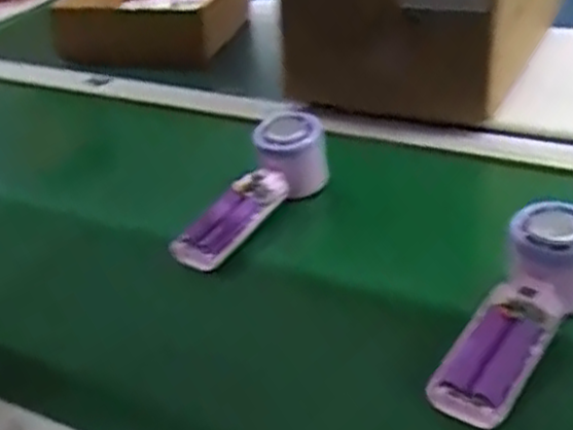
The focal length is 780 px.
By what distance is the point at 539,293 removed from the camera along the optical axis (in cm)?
48.7

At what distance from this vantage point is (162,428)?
2.967 feet

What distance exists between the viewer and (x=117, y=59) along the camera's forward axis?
914 mm

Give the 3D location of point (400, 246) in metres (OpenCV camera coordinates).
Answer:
(0.105, 0.029, 0.726)

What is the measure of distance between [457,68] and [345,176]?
5.73 inches

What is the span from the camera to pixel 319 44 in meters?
0.748

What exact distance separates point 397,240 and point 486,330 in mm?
255

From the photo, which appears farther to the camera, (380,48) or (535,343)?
(380,48)

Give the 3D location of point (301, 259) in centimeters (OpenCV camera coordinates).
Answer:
(1.5, 4.4, 76.6)

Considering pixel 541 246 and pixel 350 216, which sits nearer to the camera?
pixel 541 246

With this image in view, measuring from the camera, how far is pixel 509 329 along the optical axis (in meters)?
0.475

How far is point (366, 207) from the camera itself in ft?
2.342

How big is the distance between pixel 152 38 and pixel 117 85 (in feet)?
0.254

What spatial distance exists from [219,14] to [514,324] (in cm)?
61.9

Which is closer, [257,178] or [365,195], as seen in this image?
[257,178]

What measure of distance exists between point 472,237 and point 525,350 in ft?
0.888

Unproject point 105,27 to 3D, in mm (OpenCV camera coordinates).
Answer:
(-212, -220, 900)

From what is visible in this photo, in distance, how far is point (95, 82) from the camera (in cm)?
89.2

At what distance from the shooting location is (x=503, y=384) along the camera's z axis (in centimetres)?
45.3

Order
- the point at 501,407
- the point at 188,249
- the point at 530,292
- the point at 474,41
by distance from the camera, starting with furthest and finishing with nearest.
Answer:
the point at 474,41
the point at 188,249
the point at 530,292
the point at 501,407

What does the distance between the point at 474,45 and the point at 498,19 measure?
1.20 inches

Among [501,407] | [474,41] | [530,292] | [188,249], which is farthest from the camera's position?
[474,41]

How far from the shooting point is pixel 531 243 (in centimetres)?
50.7
